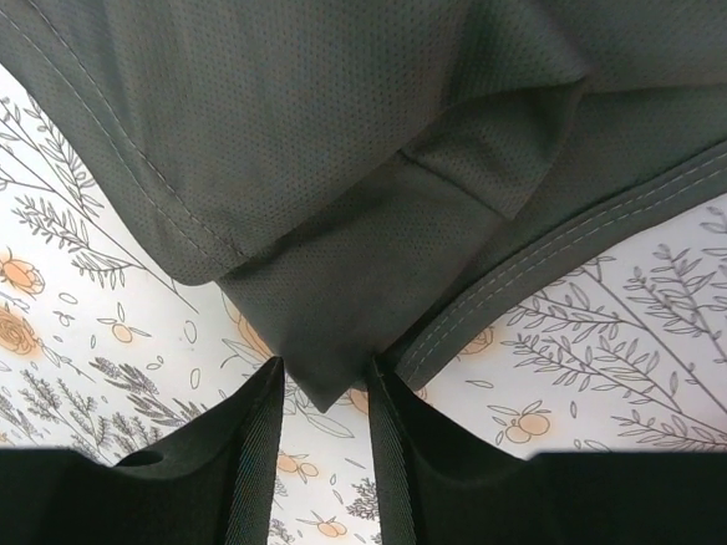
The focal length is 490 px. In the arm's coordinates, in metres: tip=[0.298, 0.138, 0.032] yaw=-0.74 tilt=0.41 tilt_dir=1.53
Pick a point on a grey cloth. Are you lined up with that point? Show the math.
Grey cloth: at (344, 161)
Spot straight below the gripper: (328, 359)
Error right in the image ~ 0.009 m
Error up in the image ~ 0.066 m
Image right, in the arm's axes = (cos(yaw), sin(yaw)) = (cos(-0.74), sin(-0.74)) = (0.738, -0.674)
Image up, in the arm's axes = (-sin(yaw), cos(yaw)) = (0.674, 0.738)
Move = error right * image right + error up * image up = 0.009 * (0.738, -0.674) + 0.066 * (0.674, 0.738) = (0.051, 0.043) m
Goal = tip + move = (0.298, 0.138) + (0.051, 0.043) = (0.349, 0.181) m
Distance to move = sqrt(0.051**2 + 0.043**2) = 0.067 m
Lined up (within 0.02 m)? 0.067 >= 0.02, so no
